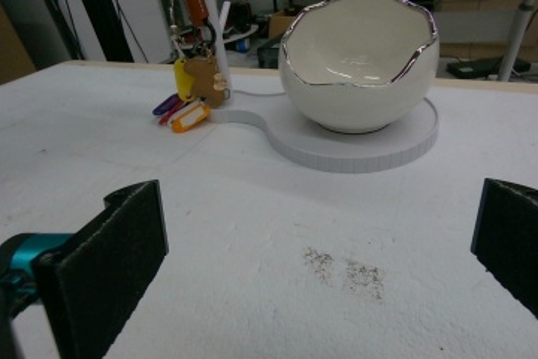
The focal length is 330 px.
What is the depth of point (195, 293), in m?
0.192
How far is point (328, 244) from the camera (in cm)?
21.3
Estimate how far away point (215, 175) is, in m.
0.284
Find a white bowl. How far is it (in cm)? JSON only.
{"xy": [359, 50], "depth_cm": 32.0}
